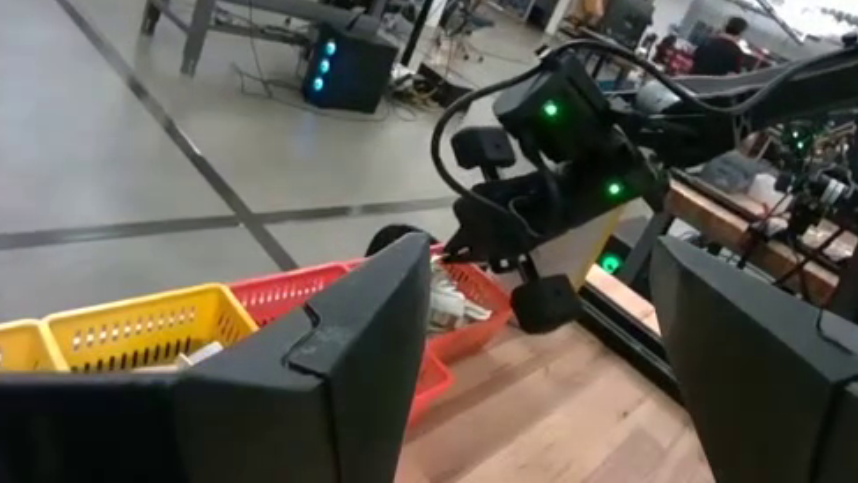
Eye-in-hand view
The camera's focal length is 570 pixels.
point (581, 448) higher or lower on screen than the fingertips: Lower.
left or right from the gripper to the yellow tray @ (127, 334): Left.
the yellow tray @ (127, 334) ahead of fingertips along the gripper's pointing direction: 8 in.
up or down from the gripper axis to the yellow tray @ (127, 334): Down.
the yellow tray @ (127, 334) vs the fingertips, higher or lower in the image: Lower.
